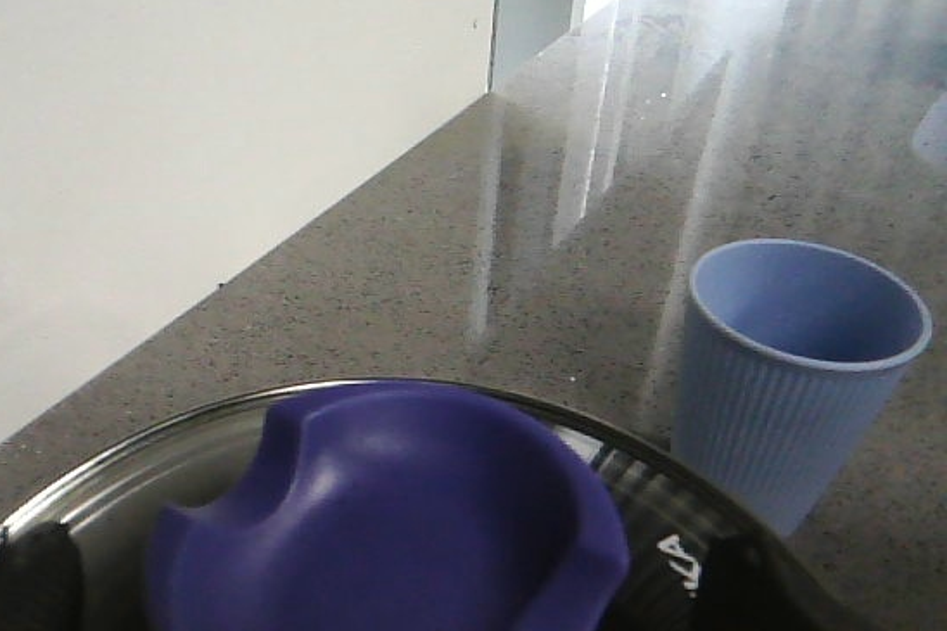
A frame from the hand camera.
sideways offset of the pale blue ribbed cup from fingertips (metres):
right: 0.17
